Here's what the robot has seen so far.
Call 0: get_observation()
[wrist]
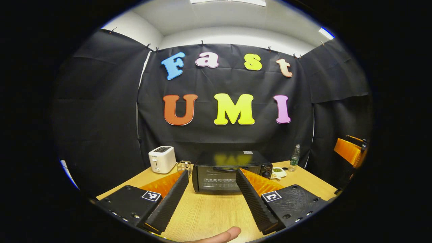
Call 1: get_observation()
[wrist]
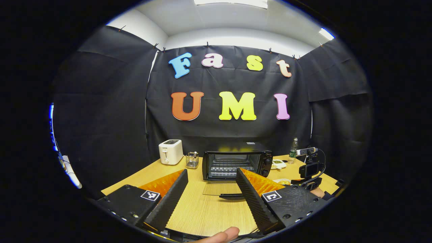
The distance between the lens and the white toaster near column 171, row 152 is 59.7 cm.
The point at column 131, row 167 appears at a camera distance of 66.1 cm.
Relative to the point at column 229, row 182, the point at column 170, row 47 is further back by 50.8 cm.
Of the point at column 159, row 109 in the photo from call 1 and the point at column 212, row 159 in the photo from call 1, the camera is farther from the point at column 159, row 109 in the photo from call 1.
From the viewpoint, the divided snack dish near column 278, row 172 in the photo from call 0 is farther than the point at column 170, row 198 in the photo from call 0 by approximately 42.5 cm.
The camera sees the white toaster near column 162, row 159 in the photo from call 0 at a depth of 52.3 cm.
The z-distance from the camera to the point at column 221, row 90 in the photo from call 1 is 94.1 cm.
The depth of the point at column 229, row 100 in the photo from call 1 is 92.9 cm.
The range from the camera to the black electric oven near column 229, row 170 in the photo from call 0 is 35.1 cm.
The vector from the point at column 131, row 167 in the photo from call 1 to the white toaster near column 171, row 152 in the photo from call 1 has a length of 51.5 cm.
